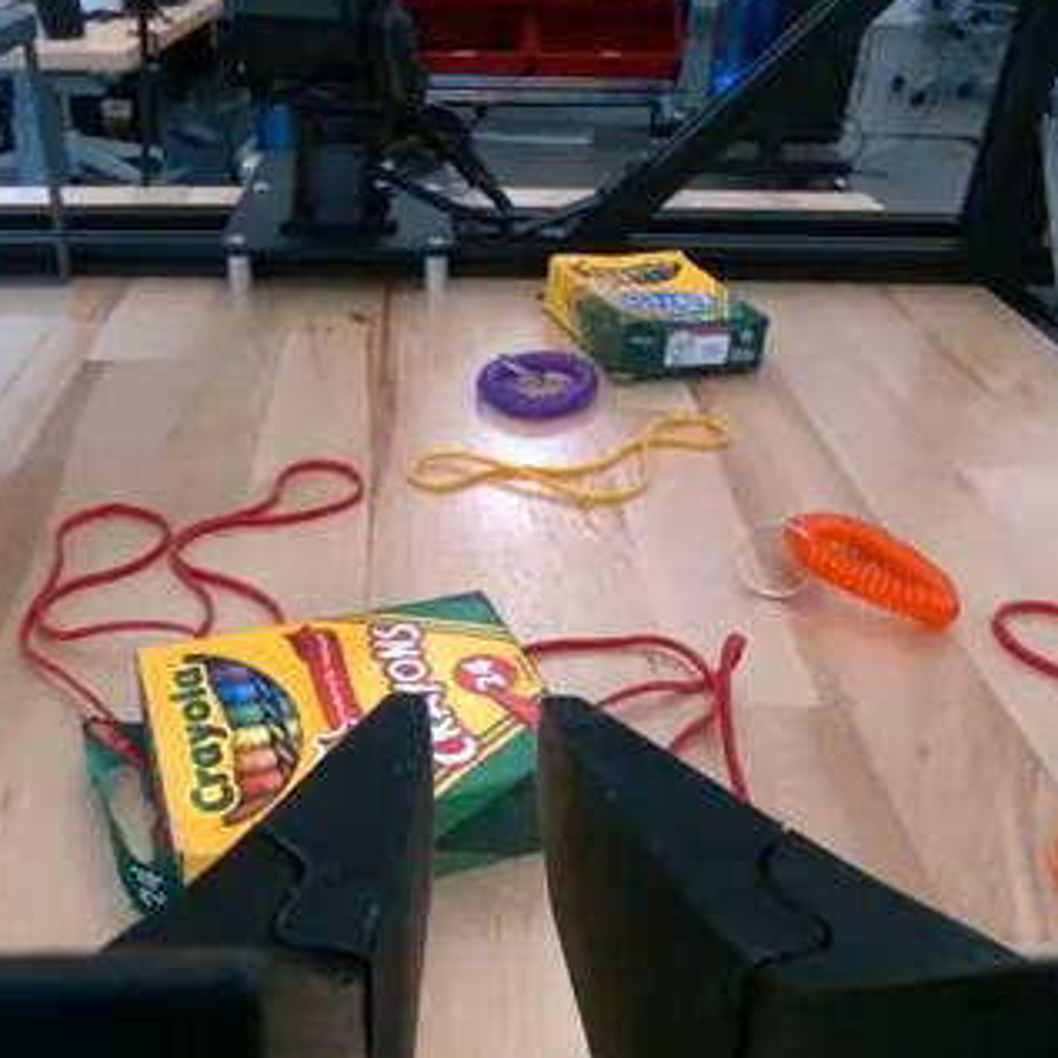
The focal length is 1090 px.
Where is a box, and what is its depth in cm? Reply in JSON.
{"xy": [659, 322], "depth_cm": 47.8}
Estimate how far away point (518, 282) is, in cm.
59.2
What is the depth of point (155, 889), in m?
0.247
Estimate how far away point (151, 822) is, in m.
0.267
